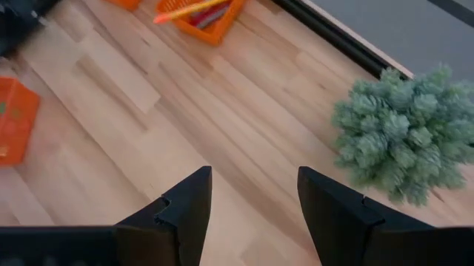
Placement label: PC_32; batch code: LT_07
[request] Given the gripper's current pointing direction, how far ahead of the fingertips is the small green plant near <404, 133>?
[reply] 113mm
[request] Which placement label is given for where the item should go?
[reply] PC_32
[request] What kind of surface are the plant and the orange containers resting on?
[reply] They are on a light brown surface with a wood-plank look.
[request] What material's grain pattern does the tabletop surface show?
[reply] Wood
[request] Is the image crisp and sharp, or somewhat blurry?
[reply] The image is somewhat blurry and soft.
